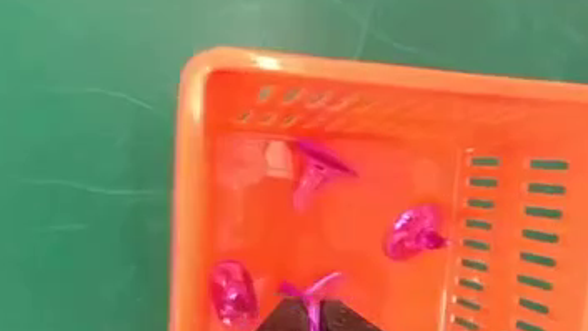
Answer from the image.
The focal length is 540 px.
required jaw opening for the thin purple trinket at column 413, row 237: 0.8 in
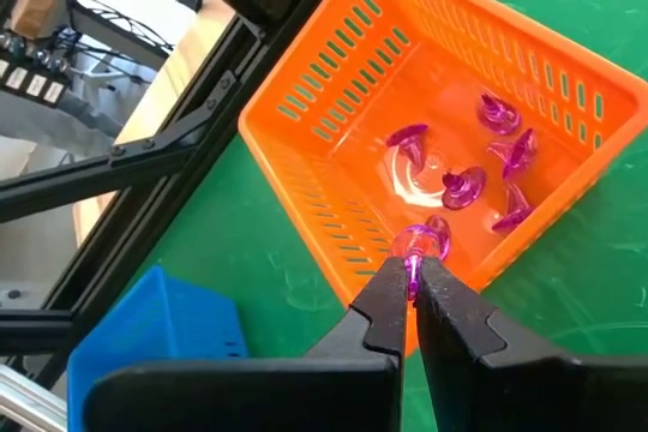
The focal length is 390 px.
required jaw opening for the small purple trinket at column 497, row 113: 0.6 in
